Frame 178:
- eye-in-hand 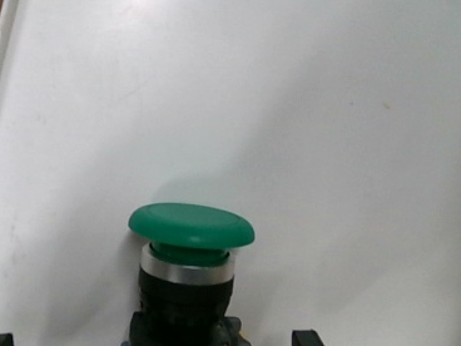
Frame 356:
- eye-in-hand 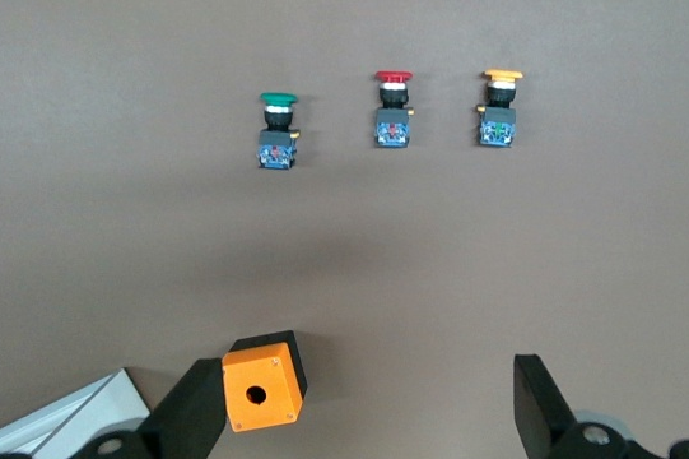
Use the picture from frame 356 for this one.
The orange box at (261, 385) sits 0.408 meters from the gripper's fingertips.
